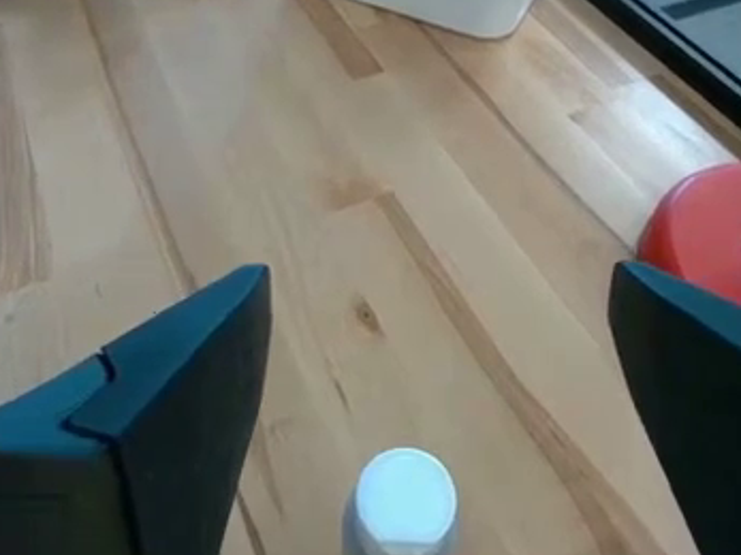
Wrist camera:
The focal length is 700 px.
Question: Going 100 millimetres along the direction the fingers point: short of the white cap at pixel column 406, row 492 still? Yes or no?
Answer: No.

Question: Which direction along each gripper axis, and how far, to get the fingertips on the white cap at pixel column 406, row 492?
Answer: 7 millimetres to the left; 86 millimetres down; 47 millimetres forward.

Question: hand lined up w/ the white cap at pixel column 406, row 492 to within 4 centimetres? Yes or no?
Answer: No.

